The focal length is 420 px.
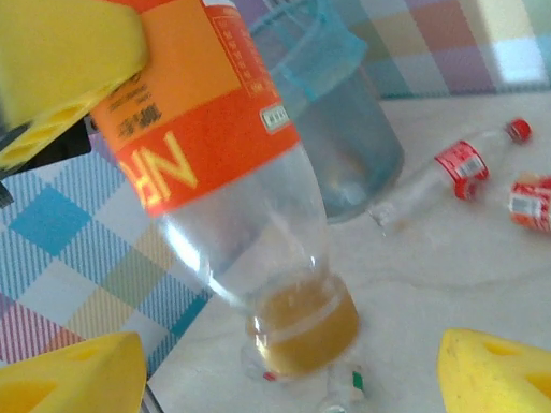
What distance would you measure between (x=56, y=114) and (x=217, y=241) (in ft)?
0.190

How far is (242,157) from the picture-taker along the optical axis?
122mm

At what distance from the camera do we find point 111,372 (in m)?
0.078

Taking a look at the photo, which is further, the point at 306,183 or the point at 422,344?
the point at 422,344

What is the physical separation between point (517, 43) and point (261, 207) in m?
0.644

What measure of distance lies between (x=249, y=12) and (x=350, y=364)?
66.6 centimetres

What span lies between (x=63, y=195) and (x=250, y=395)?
1.415 ft

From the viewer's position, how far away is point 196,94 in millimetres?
117

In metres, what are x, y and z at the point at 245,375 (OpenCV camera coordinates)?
(-0.043, 0.247, 0.621)

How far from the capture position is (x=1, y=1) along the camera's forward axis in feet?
0.331

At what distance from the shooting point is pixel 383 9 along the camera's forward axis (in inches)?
27.95

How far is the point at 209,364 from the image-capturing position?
686 mm

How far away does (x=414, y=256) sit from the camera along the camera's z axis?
1.858 feet

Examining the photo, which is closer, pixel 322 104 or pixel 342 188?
pixel 322 104

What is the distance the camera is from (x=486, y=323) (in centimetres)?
45.1

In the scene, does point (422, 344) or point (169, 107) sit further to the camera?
point (422, 344)

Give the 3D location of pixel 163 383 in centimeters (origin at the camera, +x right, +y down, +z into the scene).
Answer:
(-19.0, 30.1, 72.7)
